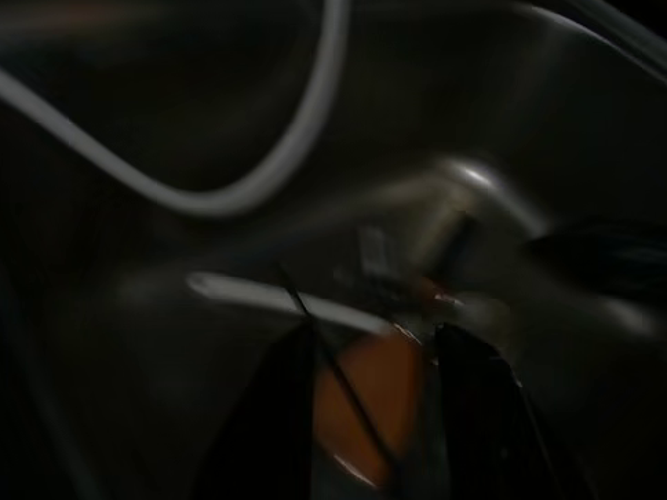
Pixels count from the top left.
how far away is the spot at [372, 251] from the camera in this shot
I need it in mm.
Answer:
494mm, roughly.
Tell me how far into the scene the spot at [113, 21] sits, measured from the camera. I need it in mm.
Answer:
That's 284mm.
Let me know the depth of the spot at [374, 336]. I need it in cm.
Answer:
Close to 43.8cm.
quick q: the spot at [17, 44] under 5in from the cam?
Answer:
no
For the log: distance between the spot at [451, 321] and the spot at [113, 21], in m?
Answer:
roughly 0.325m
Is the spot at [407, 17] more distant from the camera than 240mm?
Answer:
yes
